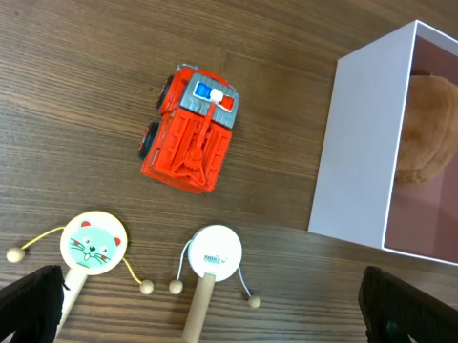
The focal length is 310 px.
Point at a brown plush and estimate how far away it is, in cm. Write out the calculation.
Pixel: (436, 109)
Edge pixels: (425, 181), (441, 77)
Apparent size = sqrt((441 - 425)**2 + (181 - 77)**2) = 105 px
True size ~ 9.6 cm
Depth = focal length * true size / apparent size = 310 * 9.6 / 105 = 28.3 cm
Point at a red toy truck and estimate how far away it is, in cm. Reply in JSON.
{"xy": [184, 147], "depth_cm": 20.9}
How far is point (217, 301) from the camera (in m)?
0.286
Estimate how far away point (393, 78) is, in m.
0.261
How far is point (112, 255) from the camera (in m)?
0.247
